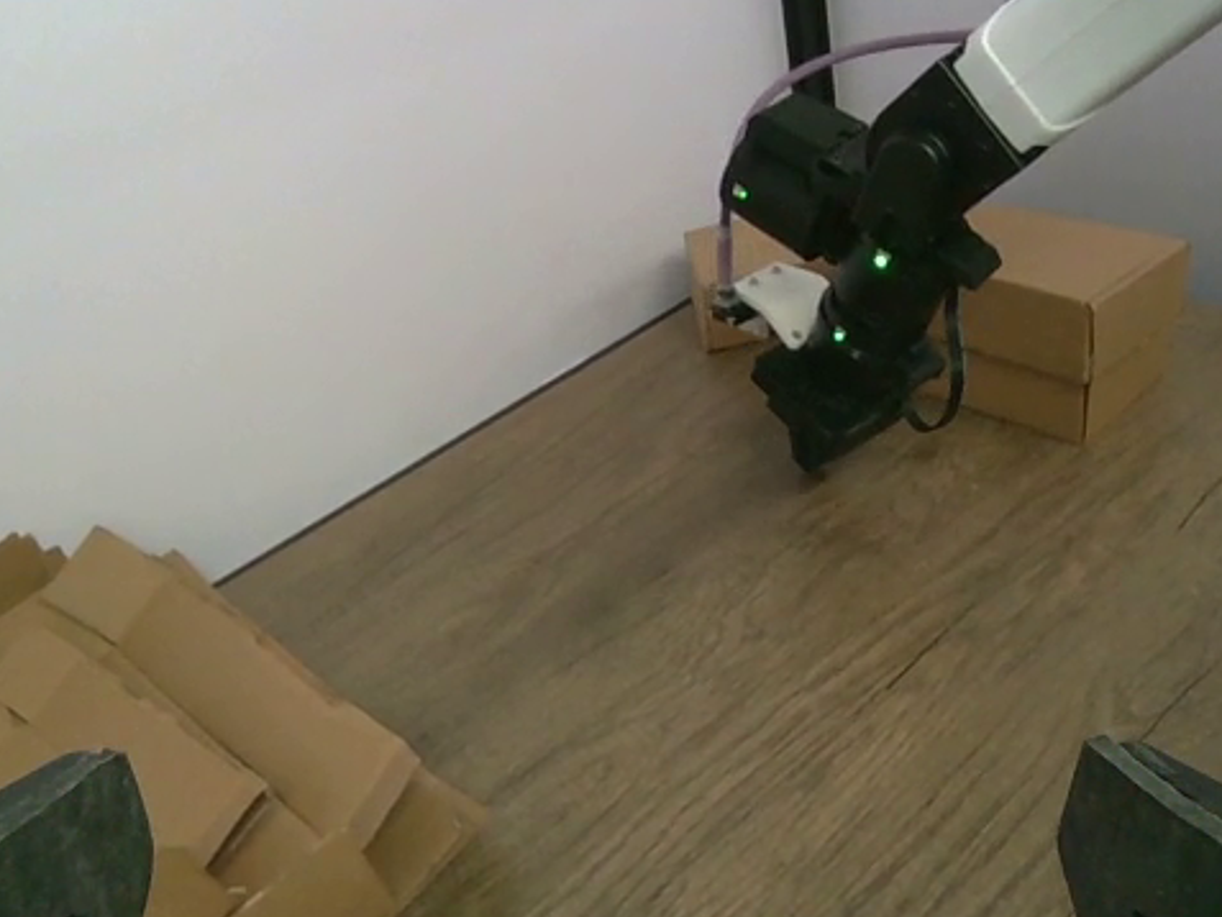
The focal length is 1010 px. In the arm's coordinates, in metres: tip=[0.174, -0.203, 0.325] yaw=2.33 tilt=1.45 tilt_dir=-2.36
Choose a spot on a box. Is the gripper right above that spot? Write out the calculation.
Box: at (301, 823)
Where the gripper would land: below the picture
Gap right in the picture ≈ -0.215 m
Gap up in the picture ≈ 0.256 m
Picture right, in the arm's axes = (cos(yaw), sin(yaw)) = (cos(2.33), sin(2.33)) = (-0.688, 0.725)
Picture up, in the arm's axes = (-sin(yaw), cos(yaw)) = (-0.725, -0.688)
Move = gap right × picture right + gap up × picture up = -0.215 × (-0.688, 0.725) + 0.256 × (-0.725, -0.688) = (-0.038, -0.332) m
New position = tip + move = (0.174, -0.203) + (-0.038, -0.332) = (0.136, -0.535) m
Length of the move = √((-0.038)² + (-0.332)²) = 0.334 m
Lined up (within 0.02 m)? 0.334 ≥ 0.02, so no
